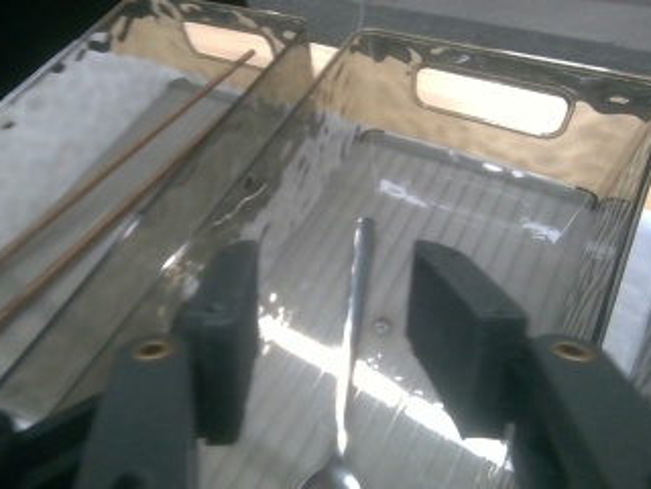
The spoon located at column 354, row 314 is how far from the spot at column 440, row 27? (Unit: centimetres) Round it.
154 centimetres
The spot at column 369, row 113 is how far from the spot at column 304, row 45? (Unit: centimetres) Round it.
6 centimetres
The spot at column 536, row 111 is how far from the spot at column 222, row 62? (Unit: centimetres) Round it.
22 centimetres
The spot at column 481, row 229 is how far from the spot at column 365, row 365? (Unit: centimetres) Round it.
10 centimetres
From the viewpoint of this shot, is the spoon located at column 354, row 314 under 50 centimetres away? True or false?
true
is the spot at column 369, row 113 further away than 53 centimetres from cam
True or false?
false
